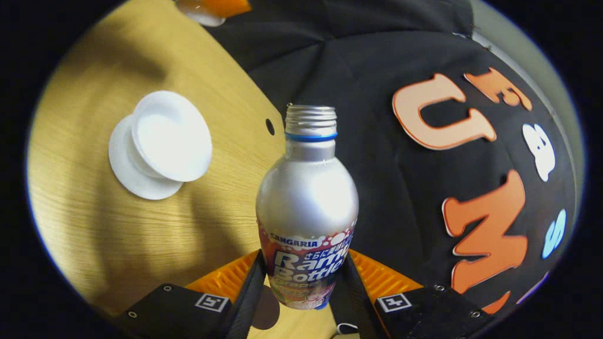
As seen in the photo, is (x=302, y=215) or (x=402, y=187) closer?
(x=302, y=215)

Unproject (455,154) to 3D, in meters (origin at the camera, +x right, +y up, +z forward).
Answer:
(0.444, 0.061, 0.427)

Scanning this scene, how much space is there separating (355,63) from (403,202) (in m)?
0.497

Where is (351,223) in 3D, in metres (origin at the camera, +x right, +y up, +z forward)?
(0.028, -0.034, 0.101)

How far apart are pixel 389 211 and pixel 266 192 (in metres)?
0.501

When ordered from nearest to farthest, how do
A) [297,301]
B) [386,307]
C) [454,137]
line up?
[386,307] → [297,301] → [454,137]

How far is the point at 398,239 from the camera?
18.41 inches

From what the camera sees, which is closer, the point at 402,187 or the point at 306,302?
the point at 306,302

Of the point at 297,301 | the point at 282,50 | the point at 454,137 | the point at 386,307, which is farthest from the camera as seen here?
the point at 282,50

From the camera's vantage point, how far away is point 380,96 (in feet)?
1.626

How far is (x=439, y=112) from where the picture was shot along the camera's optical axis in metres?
0.432

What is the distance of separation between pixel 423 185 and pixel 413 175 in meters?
0.046

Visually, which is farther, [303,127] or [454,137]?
[454,137]

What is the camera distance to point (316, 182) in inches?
3.67

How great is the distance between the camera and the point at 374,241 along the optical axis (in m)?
0.501

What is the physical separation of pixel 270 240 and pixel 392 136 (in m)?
0.502

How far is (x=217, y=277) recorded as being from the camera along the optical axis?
94 millimetres

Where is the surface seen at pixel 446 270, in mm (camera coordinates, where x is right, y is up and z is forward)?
(429, -317, 364)

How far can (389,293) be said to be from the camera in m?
0.076

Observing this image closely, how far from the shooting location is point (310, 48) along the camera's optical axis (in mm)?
561

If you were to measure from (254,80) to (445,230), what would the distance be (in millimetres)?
834

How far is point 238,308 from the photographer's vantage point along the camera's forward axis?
0.067 m

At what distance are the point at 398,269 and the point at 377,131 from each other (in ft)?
1.496
